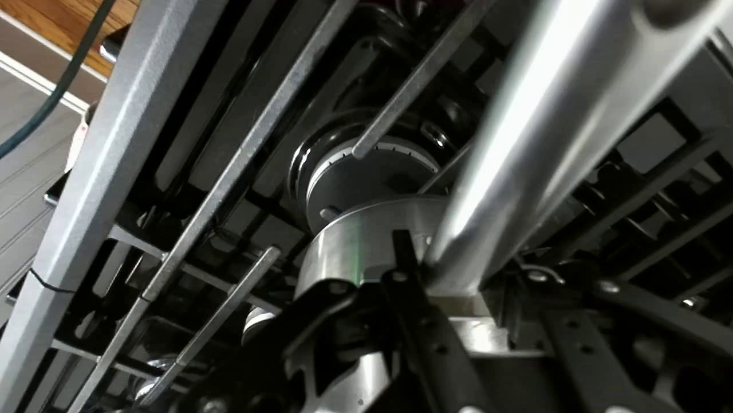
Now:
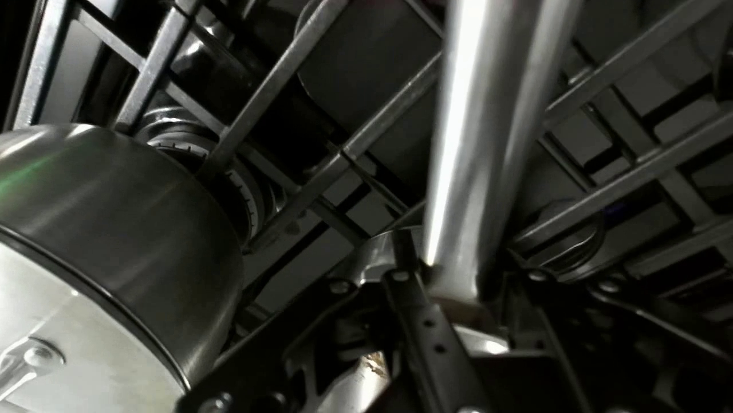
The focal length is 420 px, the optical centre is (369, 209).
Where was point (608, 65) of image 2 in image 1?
hidden
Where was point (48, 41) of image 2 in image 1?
[93, 381]
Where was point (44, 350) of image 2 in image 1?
out of view
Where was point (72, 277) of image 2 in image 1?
out of view
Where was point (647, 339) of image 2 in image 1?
on the gripper
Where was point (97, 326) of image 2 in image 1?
out of view
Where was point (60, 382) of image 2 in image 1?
out of view
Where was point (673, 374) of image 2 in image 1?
on the gripper
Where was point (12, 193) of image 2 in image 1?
out of view
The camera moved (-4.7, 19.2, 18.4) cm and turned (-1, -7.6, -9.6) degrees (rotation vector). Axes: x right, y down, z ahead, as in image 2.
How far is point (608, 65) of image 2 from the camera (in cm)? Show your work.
In image 1: hidden, so can't triangulate
Depth by eye ≈ 16.9 cm
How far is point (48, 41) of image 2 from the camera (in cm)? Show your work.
In image 1: (93, 381)
Lens distortion: small
With the camera's turn undone = (93, 381) rotated by (1, 7.6, 9.6) degrees = (146, 320)
Disparity in y = 320 - 41 = 279 px
Pixels from centre = 320 - 209 = 111 px
Depth = (focal length × move down - pixels from centre × move ahead) / disparity = (420 × 19.2 - 111 × 18.4) / 279 = (8064 - 2042.4) / 279 = 6021.6 / 279 = 21.6 cm
